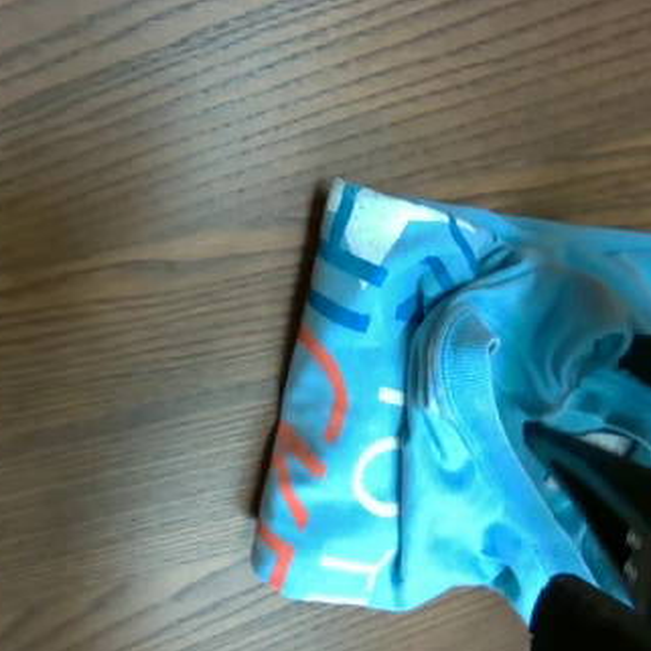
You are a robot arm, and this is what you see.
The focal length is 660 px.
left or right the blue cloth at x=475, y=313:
right
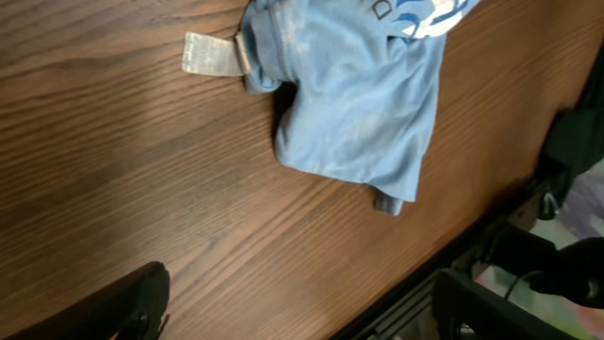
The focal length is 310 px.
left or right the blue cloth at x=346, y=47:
right
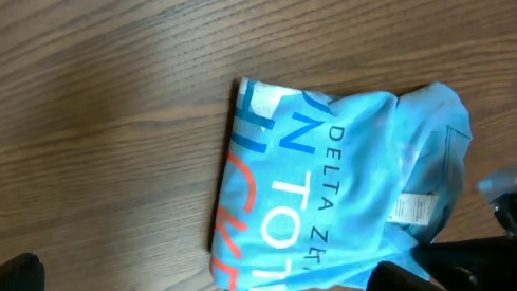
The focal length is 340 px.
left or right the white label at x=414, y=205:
right
